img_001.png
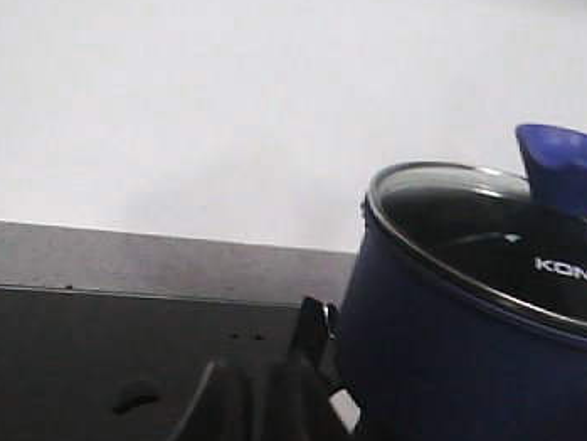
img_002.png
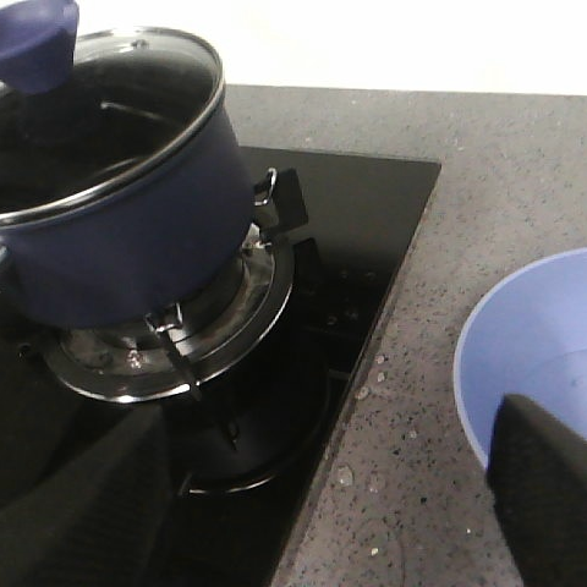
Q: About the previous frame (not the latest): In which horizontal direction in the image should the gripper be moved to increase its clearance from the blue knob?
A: Left.
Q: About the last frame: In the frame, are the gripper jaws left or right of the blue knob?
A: Right.
